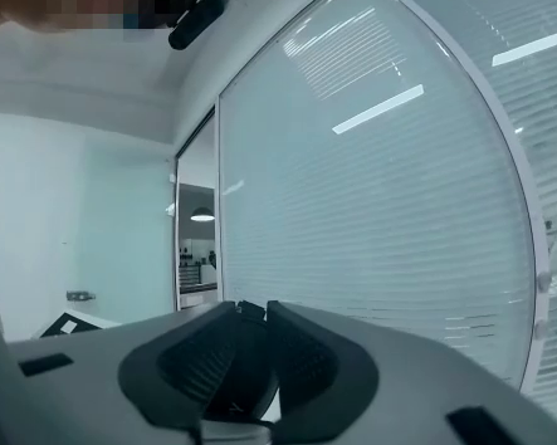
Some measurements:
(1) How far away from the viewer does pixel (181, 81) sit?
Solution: About 182.1 cm.
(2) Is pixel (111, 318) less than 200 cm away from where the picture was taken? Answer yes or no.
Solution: Yes.
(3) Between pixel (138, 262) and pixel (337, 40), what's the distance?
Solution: About 192.6 cm.
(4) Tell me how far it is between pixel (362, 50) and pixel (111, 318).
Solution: About 220.2 cm.
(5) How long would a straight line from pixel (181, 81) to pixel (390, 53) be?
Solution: About 245.6 cm.
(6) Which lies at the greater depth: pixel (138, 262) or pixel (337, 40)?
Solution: Pixel (138, 262).
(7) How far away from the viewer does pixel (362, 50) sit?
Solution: About 46.9 cm.
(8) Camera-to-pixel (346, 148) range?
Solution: About 53.1 cm.
